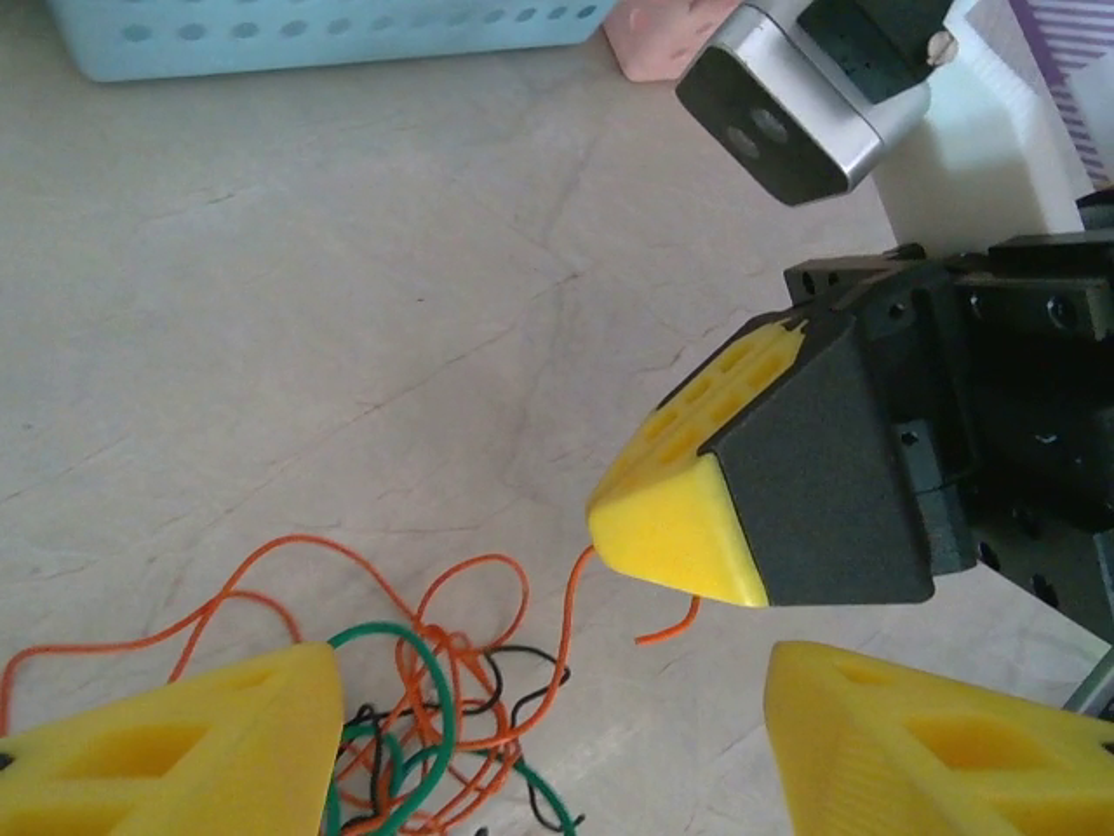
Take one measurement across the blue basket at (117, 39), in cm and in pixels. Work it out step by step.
True size: about 18.5 cm
Edges: (67, 40), (582, 40)
Size in pixels = 582 - 67 = 515 px
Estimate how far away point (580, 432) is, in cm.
25.1
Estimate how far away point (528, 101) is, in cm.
27.5
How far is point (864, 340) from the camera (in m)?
0.126
